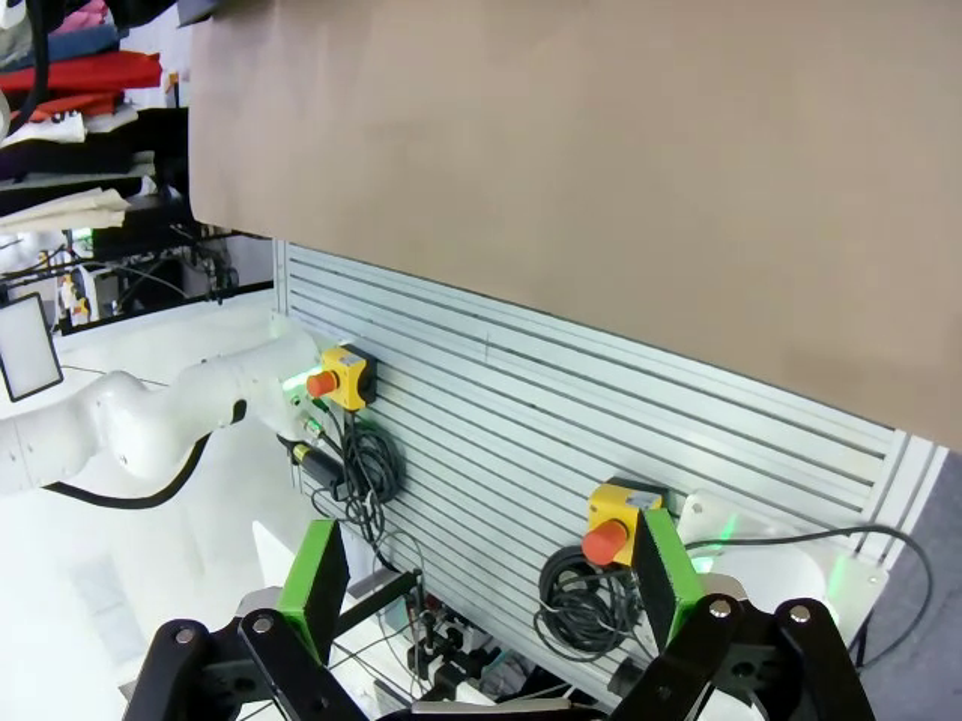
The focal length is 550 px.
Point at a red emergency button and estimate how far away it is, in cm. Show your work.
Pixel: (606, 539)
Edges: (588, 559), (622, 525)
Apparent span = √((622 − 588)² + (559 − 525)²) = 48 px
Real span ≈ 5.0 cm
Depth = focal length × real span / apparent span = 550 × 5.0 / 48 = 57.3 cm
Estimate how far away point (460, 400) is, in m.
0.74
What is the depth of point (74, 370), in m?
0.89
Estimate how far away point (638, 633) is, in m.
0.62
